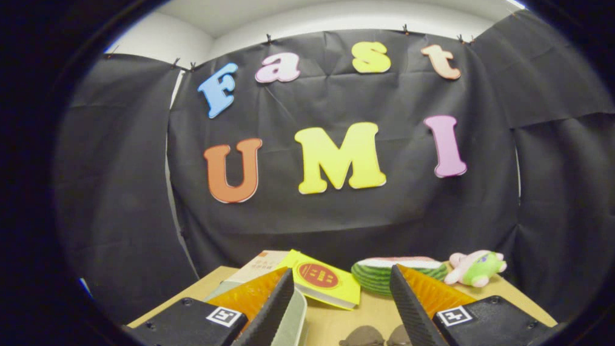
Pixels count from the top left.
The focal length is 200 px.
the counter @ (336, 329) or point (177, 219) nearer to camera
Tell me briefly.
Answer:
The counter @ (336, 329), I think.
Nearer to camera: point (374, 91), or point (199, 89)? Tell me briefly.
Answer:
That would be point (374, 91).
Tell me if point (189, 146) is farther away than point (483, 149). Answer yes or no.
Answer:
yes
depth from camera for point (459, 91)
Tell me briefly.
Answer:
The depth is 0.624 m.
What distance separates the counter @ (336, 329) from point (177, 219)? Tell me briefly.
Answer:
It's about 1.022 m.
